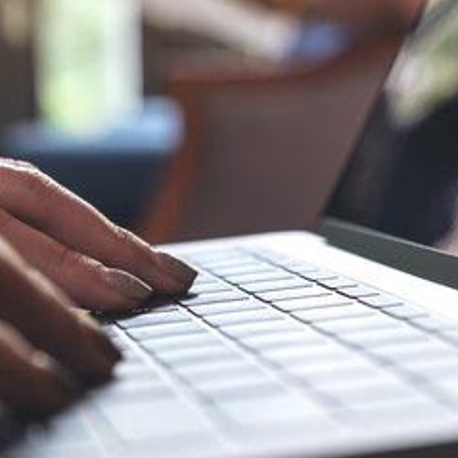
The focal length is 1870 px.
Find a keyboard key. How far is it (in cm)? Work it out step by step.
Pixel: (271, 411)
Edge pixels: (215, 407), (328, 416)
Span in pixels = sqrt((328 - 215)^2 + (416 - 407)^2) = 113 px
Actual span ≈ 2.0 cm
Depth = focal length * actual span / span in pixels = 1870 * 2.0 / 113 = 33.1 cm
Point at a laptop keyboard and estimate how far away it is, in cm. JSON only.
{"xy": [288, 361], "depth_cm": 37.5}
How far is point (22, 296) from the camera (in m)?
0.353
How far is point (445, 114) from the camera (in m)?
0.545
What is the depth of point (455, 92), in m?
0.540
